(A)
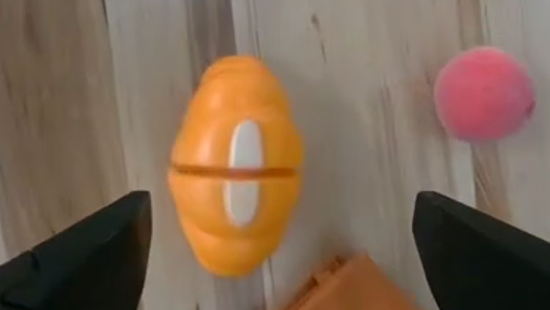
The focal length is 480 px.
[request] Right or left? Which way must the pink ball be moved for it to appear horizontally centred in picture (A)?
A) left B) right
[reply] A
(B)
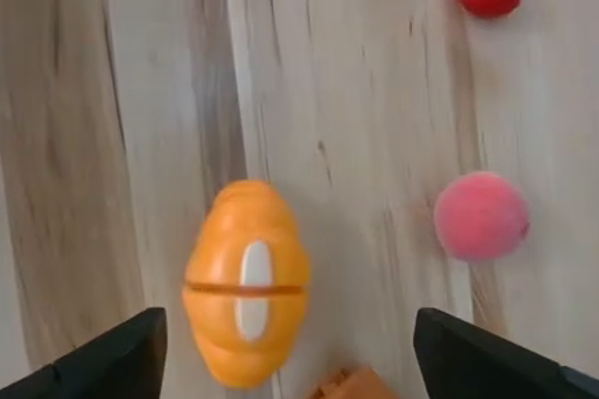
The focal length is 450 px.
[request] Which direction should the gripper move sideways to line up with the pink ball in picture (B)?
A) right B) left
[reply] A
